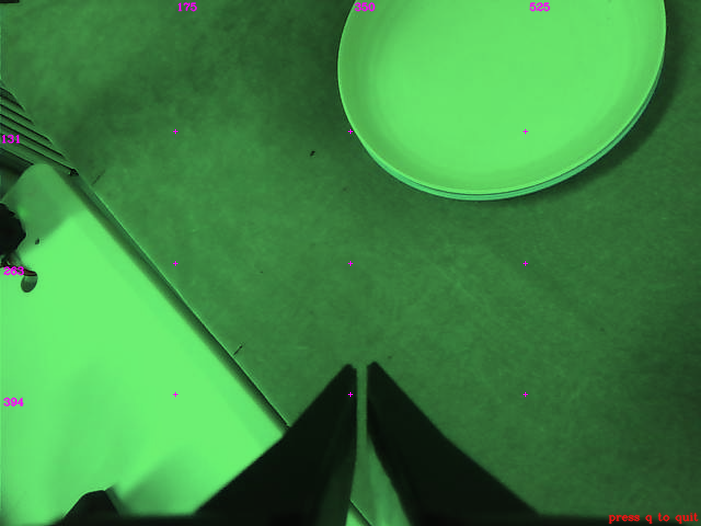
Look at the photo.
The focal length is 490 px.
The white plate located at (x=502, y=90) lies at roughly 33.2 cm from the camera.
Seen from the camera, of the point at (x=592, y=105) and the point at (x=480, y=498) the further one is the point at (x=592, y=105).
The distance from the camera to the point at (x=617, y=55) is 30.6 cm.
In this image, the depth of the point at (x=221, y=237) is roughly 38.7 cm.
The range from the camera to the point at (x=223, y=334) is 36.4 cm.
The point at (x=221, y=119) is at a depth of 41.6 cm.
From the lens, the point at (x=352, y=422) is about 10.2 cm away.
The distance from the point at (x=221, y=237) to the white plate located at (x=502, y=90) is 23.1 cm.
